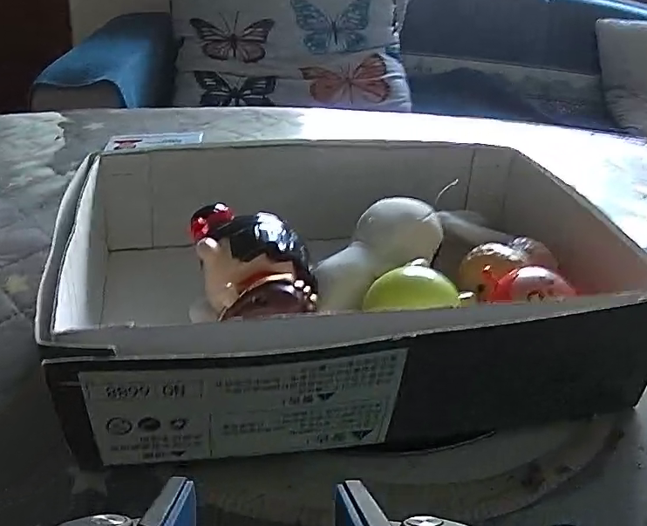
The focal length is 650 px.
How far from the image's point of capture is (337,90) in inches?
63.16

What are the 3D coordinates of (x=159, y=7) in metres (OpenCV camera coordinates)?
(-0.504, -0.827, 1.916)

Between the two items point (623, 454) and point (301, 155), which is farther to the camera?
point (301, 155)

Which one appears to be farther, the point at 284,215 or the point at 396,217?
the point at 284,215

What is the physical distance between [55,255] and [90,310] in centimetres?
4.3

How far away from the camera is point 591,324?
0.850ft

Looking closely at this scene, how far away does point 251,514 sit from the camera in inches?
9.56

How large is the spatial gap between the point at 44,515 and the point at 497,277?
0.249m

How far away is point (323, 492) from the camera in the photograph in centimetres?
25.5

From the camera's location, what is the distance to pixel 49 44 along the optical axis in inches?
80.40

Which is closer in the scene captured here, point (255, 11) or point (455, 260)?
point (455, 260)

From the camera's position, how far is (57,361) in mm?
207

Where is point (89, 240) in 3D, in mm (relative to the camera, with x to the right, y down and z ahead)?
(-121, -13, 323)

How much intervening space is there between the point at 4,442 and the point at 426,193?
0.980 ft

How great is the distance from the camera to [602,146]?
66.2cm

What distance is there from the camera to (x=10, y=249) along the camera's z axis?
15.86 inches

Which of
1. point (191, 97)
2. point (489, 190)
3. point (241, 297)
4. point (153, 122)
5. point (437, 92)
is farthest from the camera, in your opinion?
point (437, 92)

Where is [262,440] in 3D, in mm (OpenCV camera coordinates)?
(-24, 71, 252)

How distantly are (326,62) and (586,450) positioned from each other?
1470 millimetres

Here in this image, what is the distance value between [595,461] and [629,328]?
0.210 feet

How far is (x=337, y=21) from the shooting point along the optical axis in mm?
1613

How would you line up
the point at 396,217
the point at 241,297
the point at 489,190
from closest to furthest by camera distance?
the point at 241,297, the point at 396,217, the point at 489,190

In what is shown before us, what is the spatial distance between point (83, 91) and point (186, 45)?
0.482 metres
